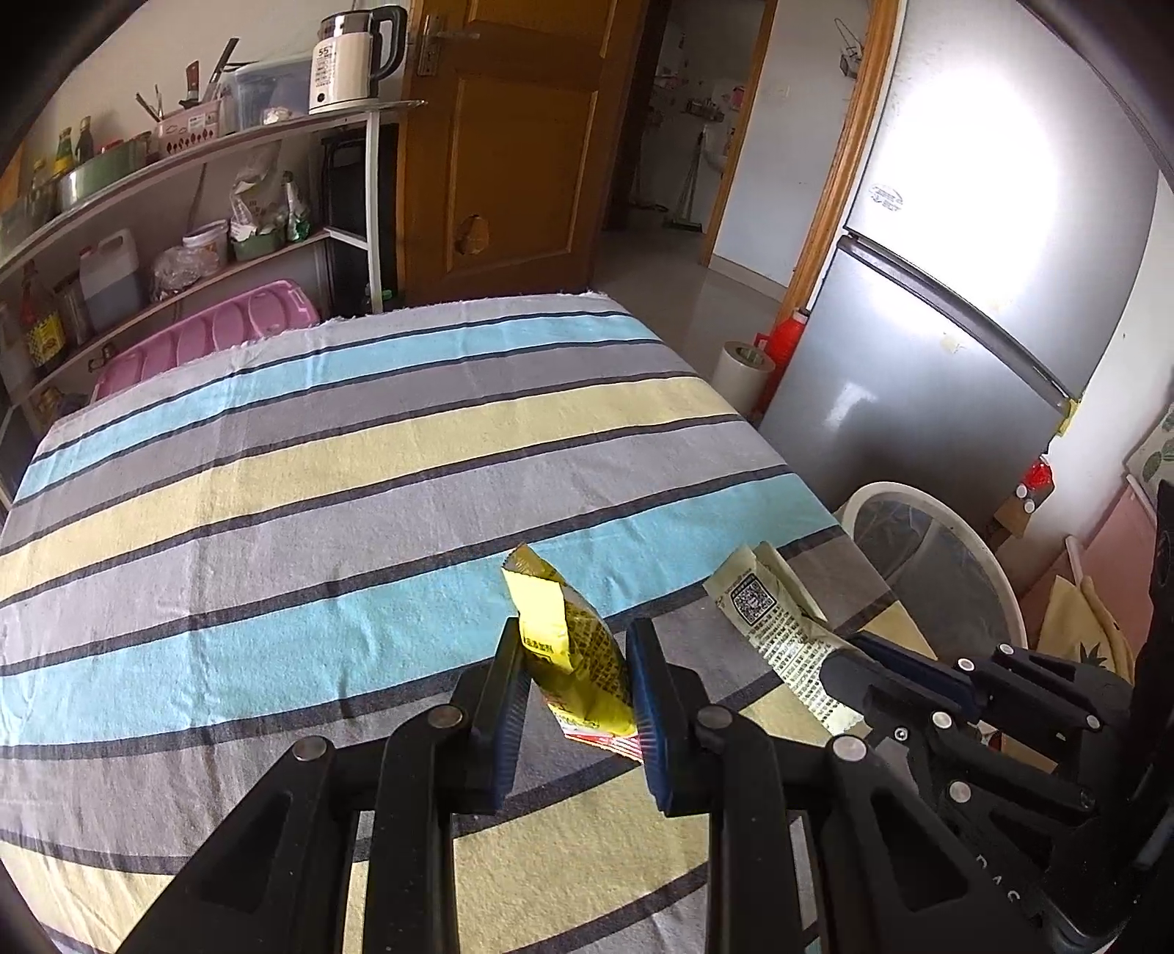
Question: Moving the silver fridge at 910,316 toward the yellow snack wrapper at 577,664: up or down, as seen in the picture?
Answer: down

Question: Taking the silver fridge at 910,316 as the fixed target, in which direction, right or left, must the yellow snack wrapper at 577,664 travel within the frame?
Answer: right

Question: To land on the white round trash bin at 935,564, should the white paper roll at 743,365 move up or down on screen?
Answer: down

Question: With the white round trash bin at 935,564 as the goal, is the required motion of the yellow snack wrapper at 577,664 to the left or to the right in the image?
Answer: right

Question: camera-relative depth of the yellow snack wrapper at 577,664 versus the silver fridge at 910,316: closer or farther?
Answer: closer

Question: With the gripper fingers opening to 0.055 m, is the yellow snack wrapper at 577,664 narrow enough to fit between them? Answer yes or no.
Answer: Yes

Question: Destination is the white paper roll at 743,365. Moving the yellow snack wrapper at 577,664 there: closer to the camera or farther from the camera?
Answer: farther

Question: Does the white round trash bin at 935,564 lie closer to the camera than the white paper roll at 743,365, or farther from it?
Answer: closer

